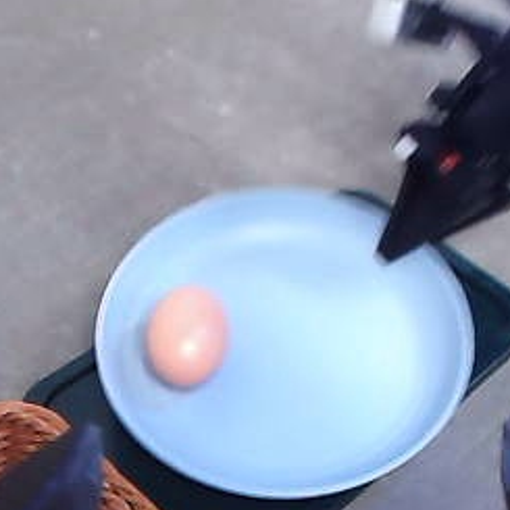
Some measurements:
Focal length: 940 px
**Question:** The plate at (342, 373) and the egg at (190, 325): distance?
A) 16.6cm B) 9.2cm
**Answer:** B

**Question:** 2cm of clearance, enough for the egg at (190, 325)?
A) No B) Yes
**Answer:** A

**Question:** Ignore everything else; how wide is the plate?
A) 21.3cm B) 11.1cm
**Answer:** A

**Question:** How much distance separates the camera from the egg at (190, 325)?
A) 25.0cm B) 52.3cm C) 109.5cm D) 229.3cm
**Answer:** B

